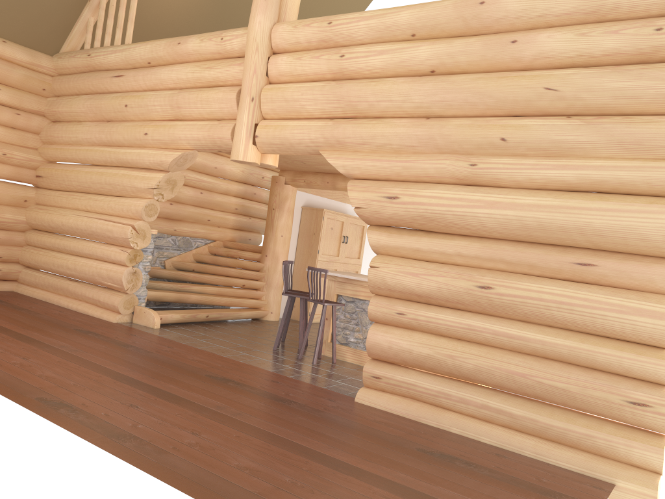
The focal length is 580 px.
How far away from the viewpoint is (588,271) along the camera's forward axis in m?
5.23

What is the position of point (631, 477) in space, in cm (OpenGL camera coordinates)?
(248, -189, -478)

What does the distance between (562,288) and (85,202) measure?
7.87m

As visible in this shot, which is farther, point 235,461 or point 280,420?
point 280,420

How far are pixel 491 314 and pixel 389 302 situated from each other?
44.2 inches

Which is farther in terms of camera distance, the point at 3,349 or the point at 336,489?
the point at 3,349

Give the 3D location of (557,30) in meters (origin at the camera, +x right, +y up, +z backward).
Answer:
(2.18, 2.11, -5.57)

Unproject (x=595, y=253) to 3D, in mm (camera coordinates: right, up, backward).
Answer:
(2404, -33, -5257)

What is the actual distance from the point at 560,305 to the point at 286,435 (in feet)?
8.86

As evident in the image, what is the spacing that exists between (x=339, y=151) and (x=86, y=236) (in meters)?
5.04

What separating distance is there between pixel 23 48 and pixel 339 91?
6725 mm

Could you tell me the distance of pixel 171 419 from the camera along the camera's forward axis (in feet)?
15.9

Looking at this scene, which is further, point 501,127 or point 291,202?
point 291,202

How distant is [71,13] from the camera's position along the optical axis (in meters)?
10.3

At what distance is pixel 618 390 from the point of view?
492 cm

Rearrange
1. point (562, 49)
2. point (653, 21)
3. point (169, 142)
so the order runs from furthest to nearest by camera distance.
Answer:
point (169, 142)
point (562, 49)
point (653, 21)

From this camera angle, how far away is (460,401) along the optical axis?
5.72 metres

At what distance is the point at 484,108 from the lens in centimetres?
590

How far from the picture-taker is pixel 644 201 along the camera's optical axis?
16.3 ft

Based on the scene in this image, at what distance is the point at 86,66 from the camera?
33.2 feet

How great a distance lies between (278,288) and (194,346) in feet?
12.6

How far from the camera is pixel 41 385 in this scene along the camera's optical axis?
5268mm

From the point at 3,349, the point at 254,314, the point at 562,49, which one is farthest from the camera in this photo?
the point at 254,314
